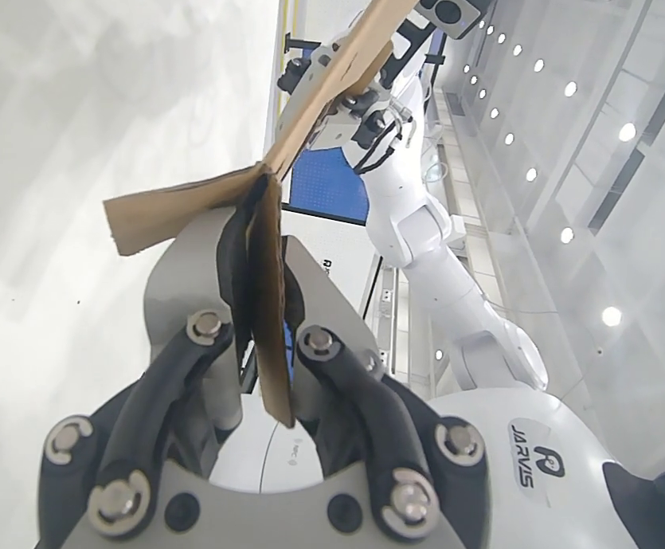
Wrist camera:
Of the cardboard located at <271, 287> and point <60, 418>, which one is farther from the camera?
point <60, 418>
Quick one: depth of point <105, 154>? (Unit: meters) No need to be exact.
0.3 m
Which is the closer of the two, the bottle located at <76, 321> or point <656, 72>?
No bottle in view, so I can't say.
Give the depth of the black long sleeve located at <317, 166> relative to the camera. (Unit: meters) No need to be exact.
I can't spot any black long sleeve.
